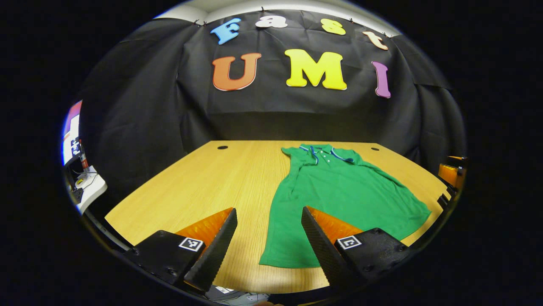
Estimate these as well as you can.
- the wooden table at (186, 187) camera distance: 0.311 m
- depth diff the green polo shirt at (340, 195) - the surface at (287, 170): -0.138 m
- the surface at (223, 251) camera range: 0.083 m
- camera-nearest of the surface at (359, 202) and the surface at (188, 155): the surface at (359, 202)
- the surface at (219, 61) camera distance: 0.566 m
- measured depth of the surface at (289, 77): 0.592 m
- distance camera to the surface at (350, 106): 0.605 m
